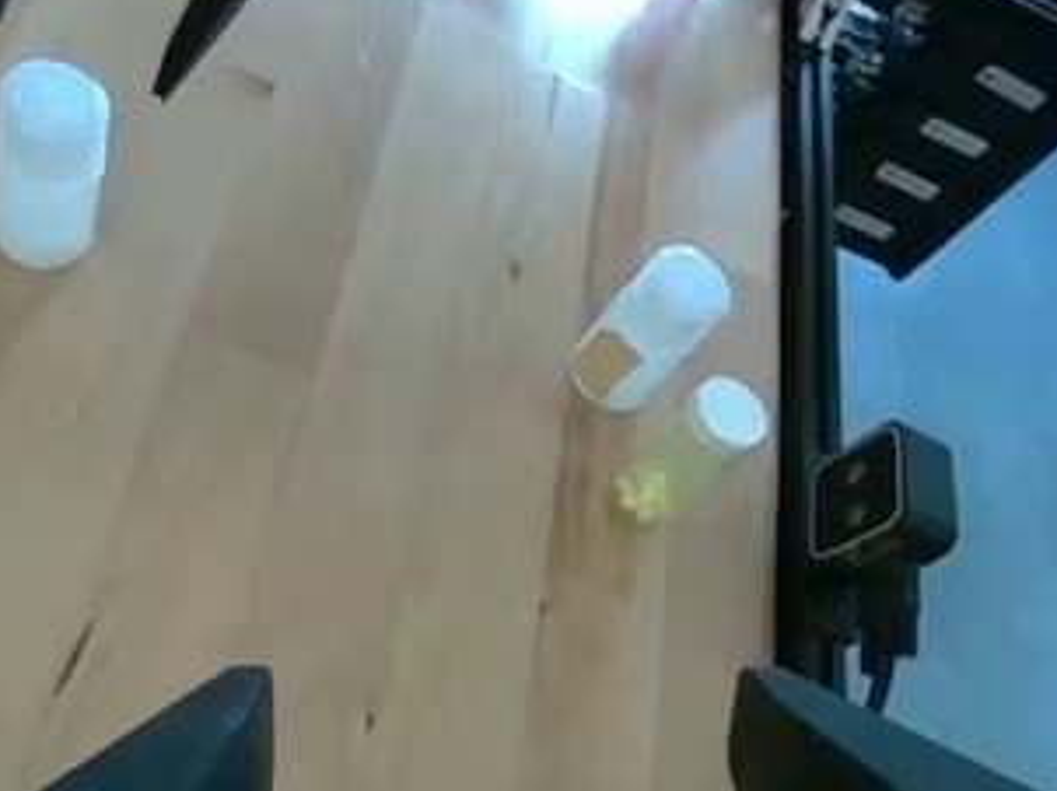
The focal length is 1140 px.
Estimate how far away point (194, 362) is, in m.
0.378
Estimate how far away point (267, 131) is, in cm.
43.5
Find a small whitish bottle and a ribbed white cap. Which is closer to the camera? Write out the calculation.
Small whitish bottle: pixel (677, 470), depth ≈ 39.1 cm
Ribbed white cap: pixel (54, 106), depth ≈ 32.3 cm
Compare the depths: 32.3 < 39.1
Closer: ribbed white cap
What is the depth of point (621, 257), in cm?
47.6
